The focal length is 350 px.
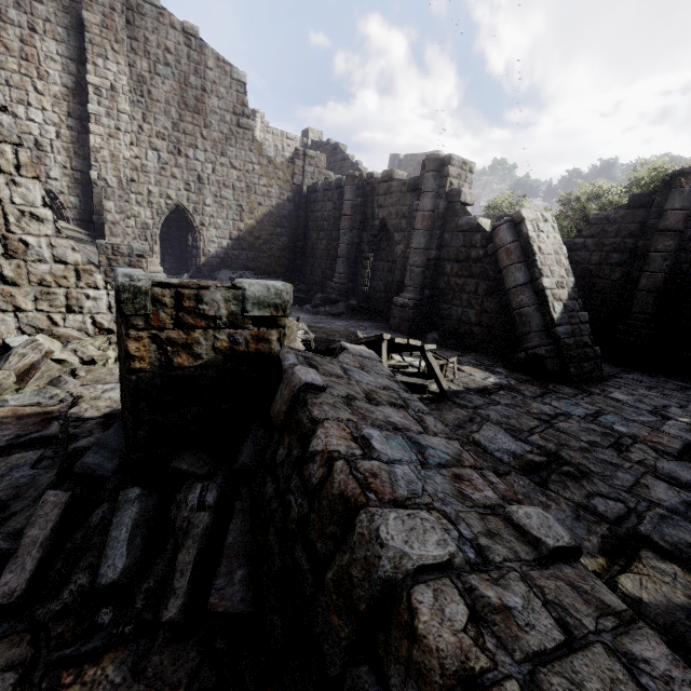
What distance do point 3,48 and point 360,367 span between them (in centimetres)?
1794

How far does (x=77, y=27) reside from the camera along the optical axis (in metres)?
12.7

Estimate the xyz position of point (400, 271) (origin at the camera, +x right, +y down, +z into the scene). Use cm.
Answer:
(214, -290, 1353)

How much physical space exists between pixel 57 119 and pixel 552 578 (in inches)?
751

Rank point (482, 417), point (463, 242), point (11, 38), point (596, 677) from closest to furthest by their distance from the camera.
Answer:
1. point (596, 677)
2. point (482, 417)
3. point (463, 242)
4. point (11, 38)

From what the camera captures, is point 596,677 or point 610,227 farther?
point 610,227

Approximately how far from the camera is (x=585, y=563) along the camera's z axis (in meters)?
3.13

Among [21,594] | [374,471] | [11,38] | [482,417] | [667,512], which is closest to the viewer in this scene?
[374,471]

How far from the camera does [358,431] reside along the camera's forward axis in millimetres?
2143

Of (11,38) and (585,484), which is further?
(11,38)

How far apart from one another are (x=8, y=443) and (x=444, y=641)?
195 inches

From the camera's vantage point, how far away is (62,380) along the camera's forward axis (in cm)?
541

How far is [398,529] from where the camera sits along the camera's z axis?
1.44m

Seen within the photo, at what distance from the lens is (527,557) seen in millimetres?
1693

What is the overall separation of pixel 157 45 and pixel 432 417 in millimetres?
18989

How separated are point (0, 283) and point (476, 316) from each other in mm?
11359

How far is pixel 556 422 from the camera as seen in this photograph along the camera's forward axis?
20.0ft

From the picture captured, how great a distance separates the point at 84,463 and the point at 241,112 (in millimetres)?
18298

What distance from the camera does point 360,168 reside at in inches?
901

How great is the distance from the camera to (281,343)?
10.7 ft

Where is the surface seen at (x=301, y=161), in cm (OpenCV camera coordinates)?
(-235, -989, 1856)

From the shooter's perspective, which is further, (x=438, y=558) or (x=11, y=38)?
(x=11, y=38)

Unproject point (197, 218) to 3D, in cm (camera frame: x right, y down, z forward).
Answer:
(-712, -609, 1658)
